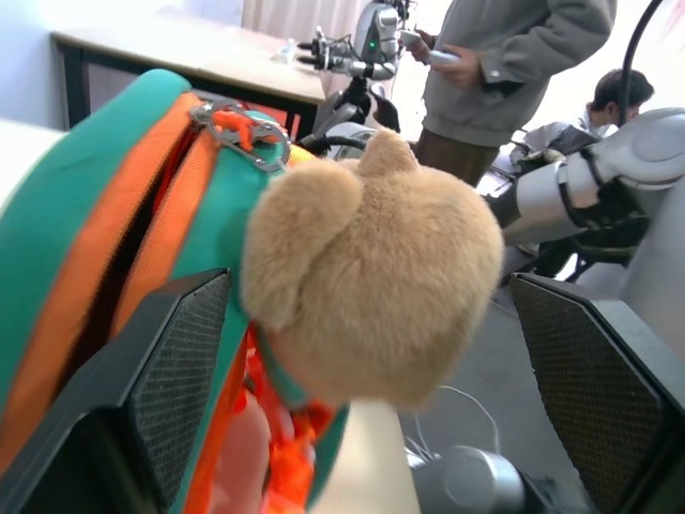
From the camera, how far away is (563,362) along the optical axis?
3.19 inches

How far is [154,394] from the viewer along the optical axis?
62mm

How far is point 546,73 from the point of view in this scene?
97.4cm

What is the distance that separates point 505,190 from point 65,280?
0.366 metres

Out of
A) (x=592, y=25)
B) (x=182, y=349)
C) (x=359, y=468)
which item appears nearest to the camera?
(x=182, y=349)

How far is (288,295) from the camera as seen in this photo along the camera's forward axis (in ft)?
0.329

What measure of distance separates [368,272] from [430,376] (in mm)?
28

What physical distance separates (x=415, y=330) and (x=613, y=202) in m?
0.291

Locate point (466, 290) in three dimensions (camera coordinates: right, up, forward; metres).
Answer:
(0.028, -0.007, 0.097)

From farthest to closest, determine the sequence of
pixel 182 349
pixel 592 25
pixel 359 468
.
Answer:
pixel 592 25
pixel 359 468
pixel 182 349

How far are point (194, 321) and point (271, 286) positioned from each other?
0.025 meters

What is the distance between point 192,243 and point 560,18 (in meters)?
1.147

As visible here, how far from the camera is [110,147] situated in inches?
4.10

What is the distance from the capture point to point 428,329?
0.096 metres

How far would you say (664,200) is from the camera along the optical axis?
0.913 ft

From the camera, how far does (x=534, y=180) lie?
36.0cm

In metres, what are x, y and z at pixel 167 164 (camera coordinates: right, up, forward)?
(-0.049, 0.026, 0.117)

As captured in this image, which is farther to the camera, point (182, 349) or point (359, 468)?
point (359, 468)

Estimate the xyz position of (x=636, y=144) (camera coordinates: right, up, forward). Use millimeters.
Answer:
(206, 81, 294)

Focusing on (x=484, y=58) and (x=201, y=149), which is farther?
(x=484, y=58)

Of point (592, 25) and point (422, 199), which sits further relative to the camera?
point (592, 25)

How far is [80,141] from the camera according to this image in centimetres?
10.3
